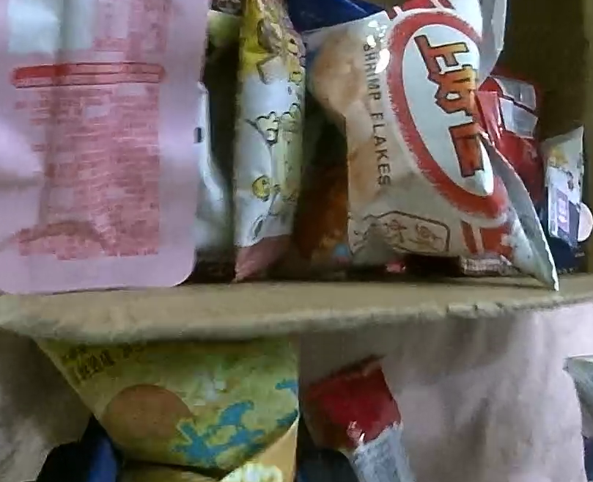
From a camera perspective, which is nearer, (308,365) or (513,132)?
(308,365)

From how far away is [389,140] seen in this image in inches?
4.80

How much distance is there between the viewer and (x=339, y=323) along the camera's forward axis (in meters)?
0.08

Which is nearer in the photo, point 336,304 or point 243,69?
point 336,304

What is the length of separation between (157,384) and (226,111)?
0.08 meters

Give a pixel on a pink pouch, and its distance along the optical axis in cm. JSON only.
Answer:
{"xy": [84, 104], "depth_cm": 9.8}

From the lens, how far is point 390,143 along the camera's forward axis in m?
0.12

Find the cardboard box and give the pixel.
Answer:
(121, 316)

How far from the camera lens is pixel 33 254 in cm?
10.5

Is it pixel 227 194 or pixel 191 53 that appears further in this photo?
pixel 227 194

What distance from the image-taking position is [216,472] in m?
0.09

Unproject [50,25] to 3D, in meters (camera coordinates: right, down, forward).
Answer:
(-0.054, -0.053, 0.087)

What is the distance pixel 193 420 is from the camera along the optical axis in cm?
8.6

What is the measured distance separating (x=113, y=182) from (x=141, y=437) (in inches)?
2.51

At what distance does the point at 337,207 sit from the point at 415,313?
6.1cm

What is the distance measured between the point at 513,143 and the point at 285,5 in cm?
12.1

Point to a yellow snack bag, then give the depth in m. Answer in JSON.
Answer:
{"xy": [193, 470], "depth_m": 0.085}

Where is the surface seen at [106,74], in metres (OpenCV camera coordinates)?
(-0.044, -0.042, 0.098)

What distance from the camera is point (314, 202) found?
0.476ft

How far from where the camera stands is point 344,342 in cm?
16.6
